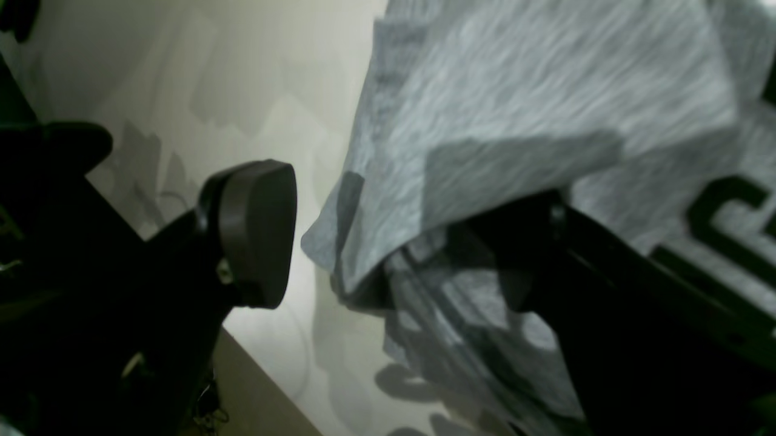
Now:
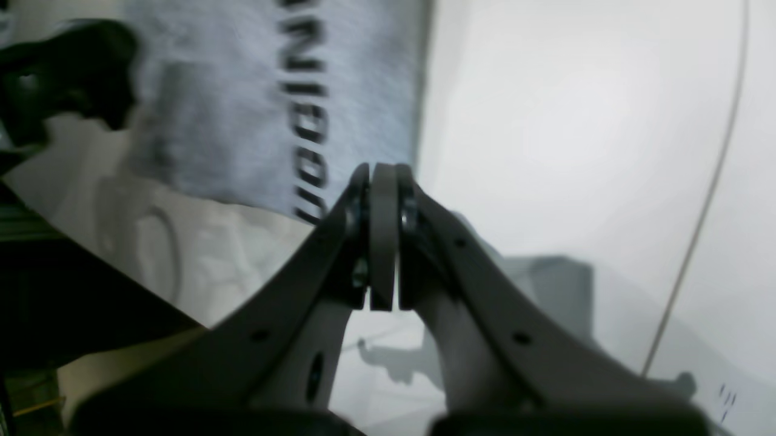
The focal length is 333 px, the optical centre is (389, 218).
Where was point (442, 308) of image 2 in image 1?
on the gripper
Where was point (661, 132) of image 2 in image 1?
out of view
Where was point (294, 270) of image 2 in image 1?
on the gripper
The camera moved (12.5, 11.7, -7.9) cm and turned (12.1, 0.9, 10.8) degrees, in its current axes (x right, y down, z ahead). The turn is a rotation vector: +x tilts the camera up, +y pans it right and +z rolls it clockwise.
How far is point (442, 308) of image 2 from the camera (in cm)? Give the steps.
In image 1: it moves with the camera, so can't triangulate
Depth: about 7.7 cm
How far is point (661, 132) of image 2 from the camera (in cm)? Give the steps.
In image 1: out of view, so can't triangulate
Depth: about 15.5 cm
